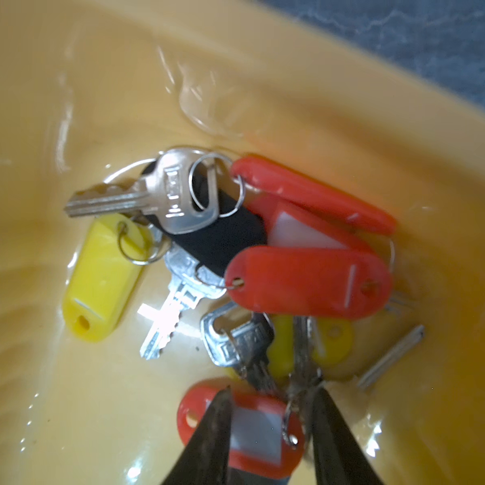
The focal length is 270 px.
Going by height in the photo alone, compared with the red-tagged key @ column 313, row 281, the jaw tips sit lower.
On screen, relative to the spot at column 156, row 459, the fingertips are higher.
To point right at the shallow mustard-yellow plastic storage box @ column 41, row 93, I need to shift 0.059 meters left and 0.088 meters up.
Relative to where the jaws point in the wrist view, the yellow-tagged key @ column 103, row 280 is 0.034 meters up.
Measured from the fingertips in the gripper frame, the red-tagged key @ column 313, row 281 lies 0.012 meters right, 0.042 meters up and 0.005 meters forward.
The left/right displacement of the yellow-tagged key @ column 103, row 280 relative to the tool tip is 0.060 meters left.
